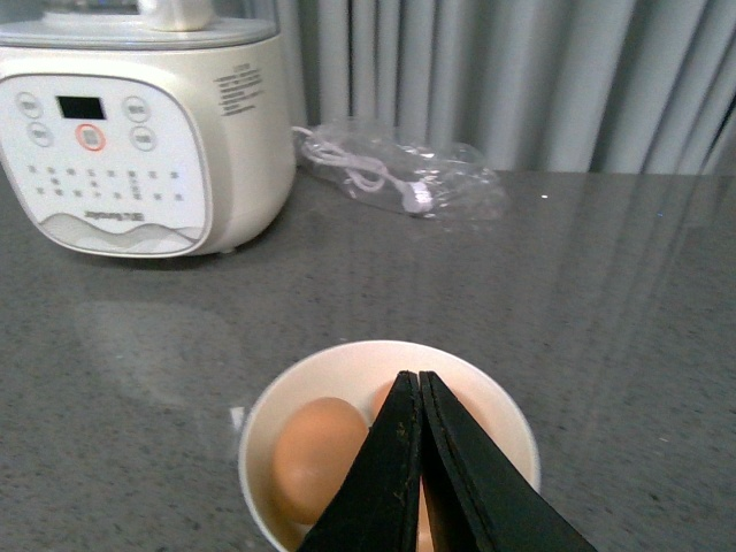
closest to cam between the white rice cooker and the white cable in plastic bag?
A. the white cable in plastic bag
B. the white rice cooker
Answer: B
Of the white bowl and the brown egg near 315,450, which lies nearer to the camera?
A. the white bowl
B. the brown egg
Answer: B
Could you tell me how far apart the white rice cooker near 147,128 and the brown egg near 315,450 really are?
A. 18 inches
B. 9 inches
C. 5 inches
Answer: B
